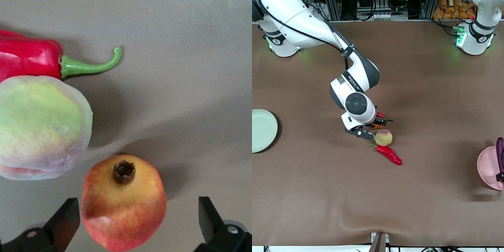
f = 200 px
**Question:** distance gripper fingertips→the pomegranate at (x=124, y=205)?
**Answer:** 2.7 cm

